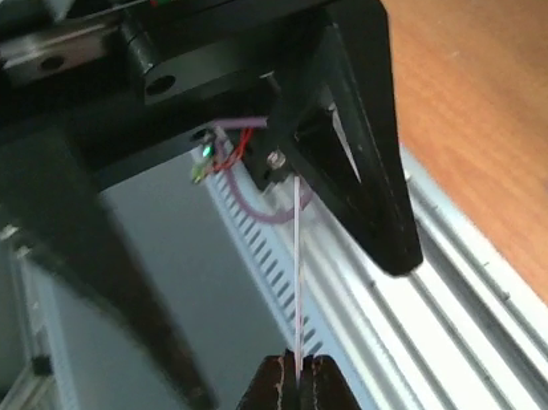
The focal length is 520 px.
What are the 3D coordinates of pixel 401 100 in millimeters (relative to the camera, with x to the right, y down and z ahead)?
(88, -73, 358)

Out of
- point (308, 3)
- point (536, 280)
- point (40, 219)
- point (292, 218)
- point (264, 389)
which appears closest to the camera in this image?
point (264, 389)

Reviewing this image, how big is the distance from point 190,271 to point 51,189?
16.00 inches

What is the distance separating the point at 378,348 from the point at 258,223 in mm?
152

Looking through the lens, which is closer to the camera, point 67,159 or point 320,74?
point 67,159

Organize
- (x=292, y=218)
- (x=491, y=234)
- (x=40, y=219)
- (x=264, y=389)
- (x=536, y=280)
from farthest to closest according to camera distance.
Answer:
(x=292, y=218), (x=491, y=234), (x=536, y=280), (x=40, y=219), (x=264, y=389)

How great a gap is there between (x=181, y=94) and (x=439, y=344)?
0.231m

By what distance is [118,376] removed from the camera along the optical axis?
1.854 feet

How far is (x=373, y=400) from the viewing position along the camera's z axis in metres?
0.339

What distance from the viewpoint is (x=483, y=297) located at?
299mm

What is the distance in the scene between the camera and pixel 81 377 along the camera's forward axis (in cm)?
62.2

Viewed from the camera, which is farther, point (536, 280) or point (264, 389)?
point (536, 280)

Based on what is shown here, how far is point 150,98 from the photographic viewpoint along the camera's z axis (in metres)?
0.131

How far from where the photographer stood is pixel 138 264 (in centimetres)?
11.6

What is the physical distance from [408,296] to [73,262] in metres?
0.261

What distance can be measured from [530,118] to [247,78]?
0.197 meters

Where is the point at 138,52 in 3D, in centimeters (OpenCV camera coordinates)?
(-3.1, -3.5, 11.9)

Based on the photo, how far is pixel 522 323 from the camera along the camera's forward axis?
0.281 meters

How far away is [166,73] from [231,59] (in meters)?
0.021

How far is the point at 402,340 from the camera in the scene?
0.331m

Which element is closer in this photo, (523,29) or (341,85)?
(341,85)

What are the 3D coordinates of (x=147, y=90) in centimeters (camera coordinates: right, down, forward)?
(-3.1, -2.8, 12.9)

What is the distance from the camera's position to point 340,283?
0.374 metres
